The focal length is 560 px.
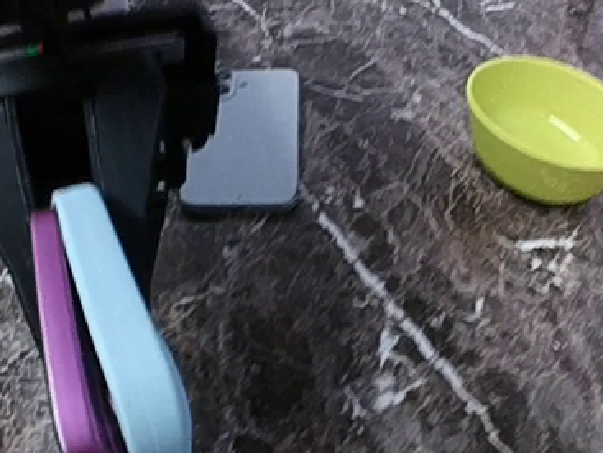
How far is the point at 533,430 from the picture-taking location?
0.234 meters

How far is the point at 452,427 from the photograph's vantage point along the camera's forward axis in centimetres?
23.6

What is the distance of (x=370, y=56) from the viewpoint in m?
0.446

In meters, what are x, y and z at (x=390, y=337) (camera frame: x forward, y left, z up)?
(0.270, -0.044, -0.054)

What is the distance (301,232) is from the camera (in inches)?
12.42

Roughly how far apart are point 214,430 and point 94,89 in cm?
16.1

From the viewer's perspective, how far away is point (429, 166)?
35.4 centimetres

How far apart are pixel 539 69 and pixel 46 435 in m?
0.369

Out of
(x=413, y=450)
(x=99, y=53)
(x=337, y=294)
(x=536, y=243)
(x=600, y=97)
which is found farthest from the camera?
(x=600, y=97)

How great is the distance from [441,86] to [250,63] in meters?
0.151

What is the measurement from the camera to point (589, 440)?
0.229 metres

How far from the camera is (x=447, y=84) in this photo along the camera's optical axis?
1.377 feet

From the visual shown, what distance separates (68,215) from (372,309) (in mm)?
189

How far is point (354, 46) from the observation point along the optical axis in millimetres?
458

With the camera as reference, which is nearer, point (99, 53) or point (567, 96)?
point (99, 53)

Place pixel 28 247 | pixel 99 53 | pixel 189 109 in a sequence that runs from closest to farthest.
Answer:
pixel 28 247
pixel 99 53
pixel 189 109

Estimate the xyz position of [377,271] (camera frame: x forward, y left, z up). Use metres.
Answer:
(0.297, -0.040, -0.024)

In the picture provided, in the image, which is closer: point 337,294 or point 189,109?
point 189,109

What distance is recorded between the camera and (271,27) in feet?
1.582

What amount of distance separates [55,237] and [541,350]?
9.31 inches

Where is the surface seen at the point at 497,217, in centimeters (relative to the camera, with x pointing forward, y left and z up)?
(32.4, -11.7, 0.7)

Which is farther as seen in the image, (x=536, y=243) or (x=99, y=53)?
(x=536, y=243)
